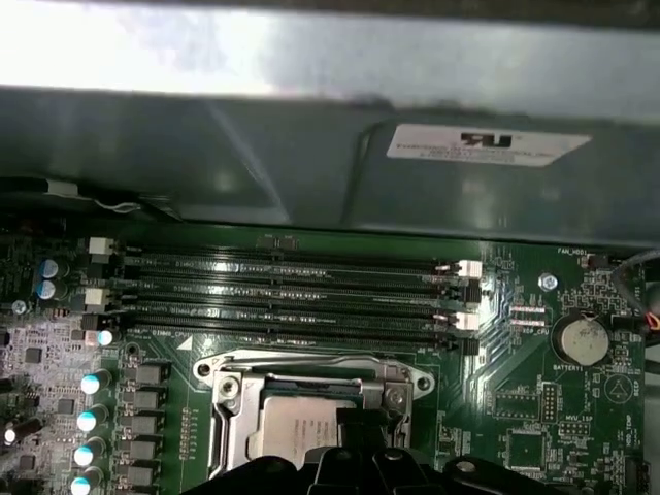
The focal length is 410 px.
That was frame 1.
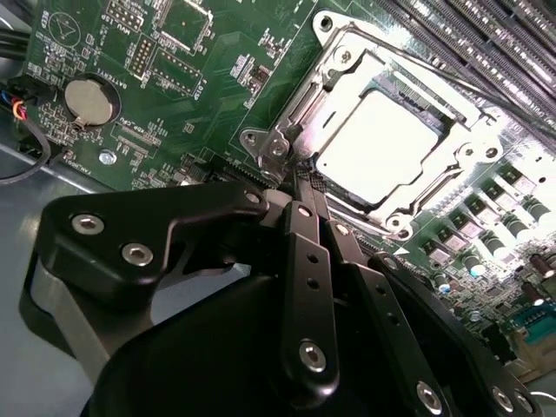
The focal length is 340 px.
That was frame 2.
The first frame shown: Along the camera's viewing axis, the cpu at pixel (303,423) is 16.6 centimeters out.
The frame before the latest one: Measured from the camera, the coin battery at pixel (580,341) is 16.9 centimeters away.
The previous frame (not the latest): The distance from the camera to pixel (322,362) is 17.2 centimeters.
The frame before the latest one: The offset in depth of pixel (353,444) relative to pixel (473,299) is -3.6 centimeters.
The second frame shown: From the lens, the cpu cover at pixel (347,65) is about 13.2 centimeters away.
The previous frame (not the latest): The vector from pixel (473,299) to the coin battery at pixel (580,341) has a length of 5.3 centimeters.
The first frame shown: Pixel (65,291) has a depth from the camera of 17.6 centimeters.
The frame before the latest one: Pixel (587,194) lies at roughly 9.5 centimeters from the camera.
